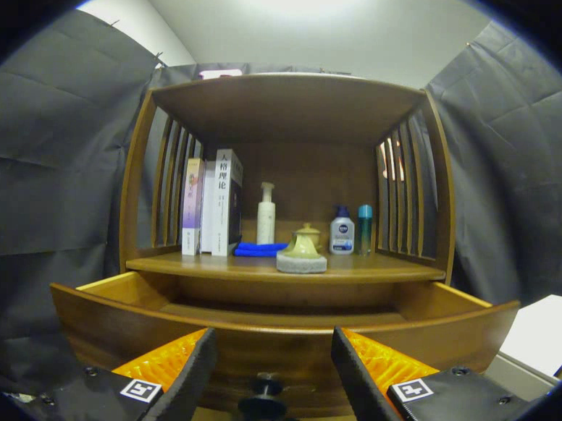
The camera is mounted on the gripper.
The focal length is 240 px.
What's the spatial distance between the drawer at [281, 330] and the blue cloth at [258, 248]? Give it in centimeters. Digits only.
35.9

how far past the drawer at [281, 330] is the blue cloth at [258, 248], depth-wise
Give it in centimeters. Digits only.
35.5

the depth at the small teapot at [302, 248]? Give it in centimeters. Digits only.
33.9

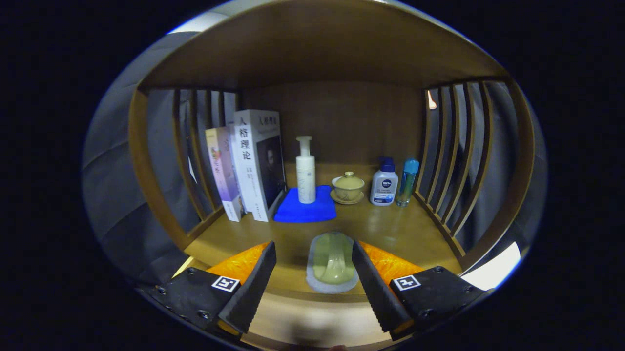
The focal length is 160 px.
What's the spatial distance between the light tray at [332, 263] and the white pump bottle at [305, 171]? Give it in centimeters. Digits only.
23.5

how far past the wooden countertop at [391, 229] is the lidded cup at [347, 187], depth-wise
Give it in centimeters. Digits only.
7.3

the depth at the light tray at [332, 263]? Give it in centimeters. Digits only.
17.3

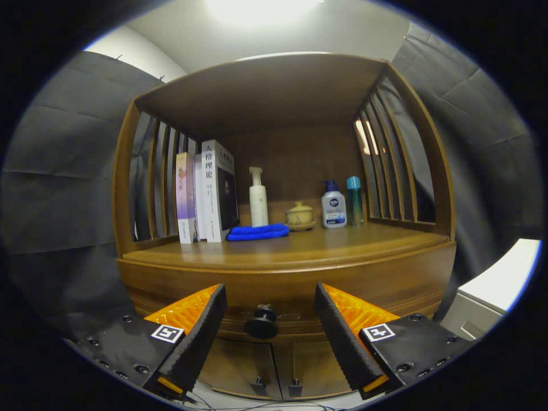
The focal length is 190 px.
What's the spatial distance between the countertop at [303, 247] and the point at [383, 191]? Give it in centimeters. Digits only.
28.8

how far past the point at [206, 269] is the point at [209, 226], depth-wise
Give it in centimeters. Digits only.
17.8

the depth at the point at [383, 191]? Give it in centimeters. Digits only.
41.0

